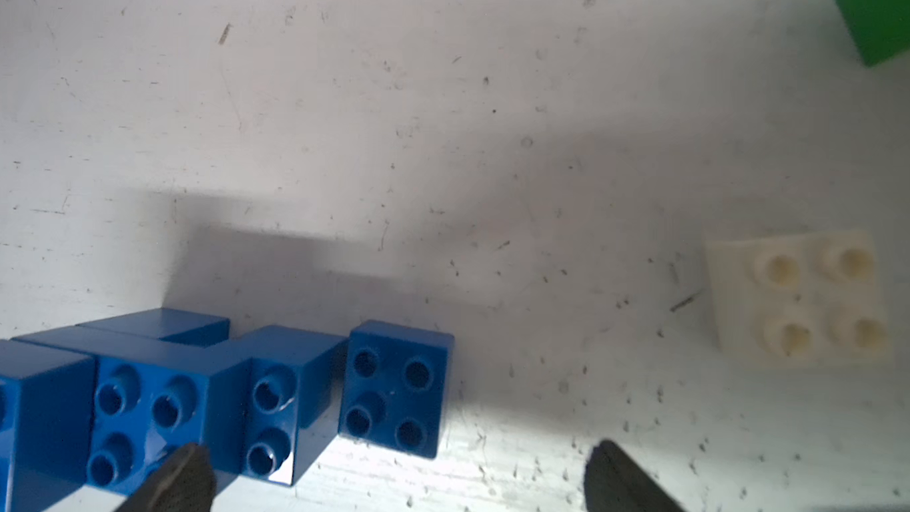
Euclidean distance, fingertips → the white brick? 0.108 meters.
